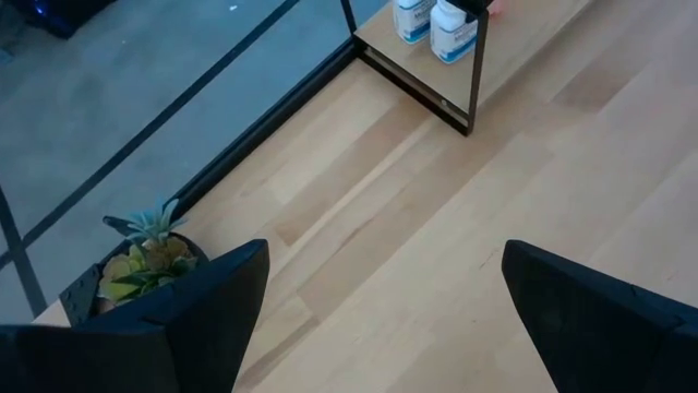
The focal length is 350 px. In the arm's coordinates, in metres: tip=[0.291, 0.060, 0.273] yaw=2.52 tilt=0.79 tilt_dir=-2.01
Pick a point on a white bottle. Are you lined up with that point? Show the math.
White bottle: at (454, 33)
Going straight down, the gripper lands at: (412, 329)
Gap right in the picture: about 0.064 m
Gap up in the picture: about 0.271 m
Picture right, in the arm's axes = (cos(yaw), sin(yaw)) = (cos(2.52), sin(2.52)) = (-0.813, 0.582)
Picture up, in the arm's axes = (-sin(yaw), cos(yaw)) = (-0.582, -0.813)
Move = gap right * picture right + gap up * picture up = 0.064 * (-0.813, 0.582) + 0.271 * (-0.582, -0.813) = (-0.210, -0.183) m
Target = tip + move = (0.291, 0.060) + (-0.210, -0.183) = (0.081, -0.123) m
Distance to move = sqrt((-0.210)^2 + (-0.183)^2) = 0.279 m
Lined up (within 0.02 m)? 0.279 >= 0.02, so no
